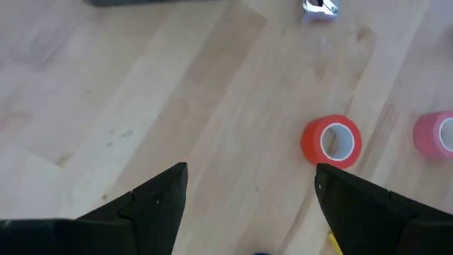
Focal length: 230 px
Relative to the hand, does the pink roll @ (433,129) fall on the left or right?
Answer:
To center on the pink roll @ (433,129), the arm must translate right.
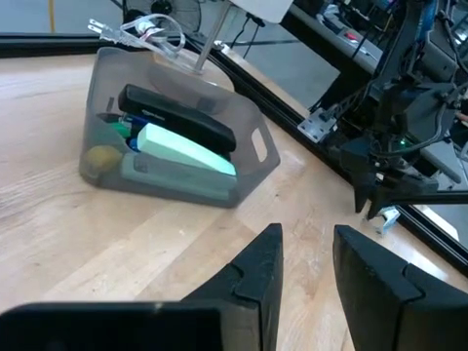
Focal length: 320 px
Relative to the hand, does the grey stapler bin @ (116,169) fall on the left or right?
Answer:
To center on the grey stapler bin @ (116,169), the arm must translate left.
